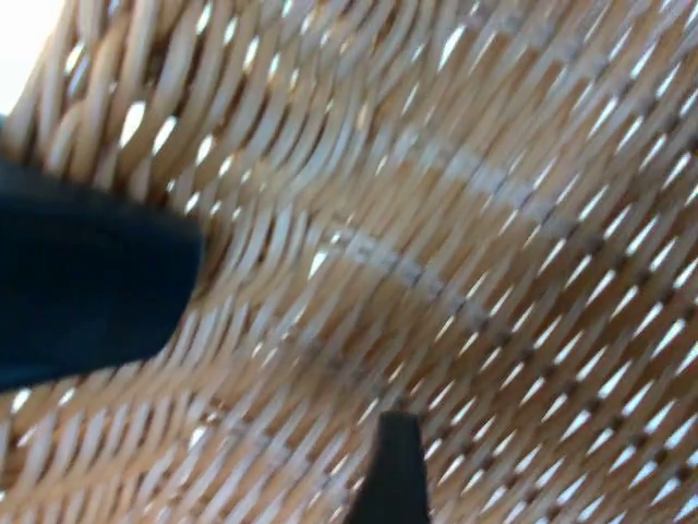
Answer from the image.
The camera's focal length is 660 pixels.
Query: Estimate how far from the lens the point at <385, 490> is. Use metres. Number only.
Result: 0.090
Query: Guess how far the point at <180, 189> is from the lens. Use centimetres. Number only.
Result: 10.1
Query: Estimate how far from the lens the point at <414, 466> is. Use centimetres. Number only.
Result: 9.6
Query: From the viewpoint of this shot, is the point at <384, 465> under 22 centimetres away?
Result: yes
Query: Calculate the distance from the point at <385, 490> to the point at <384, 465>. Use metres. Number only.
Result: 0.007
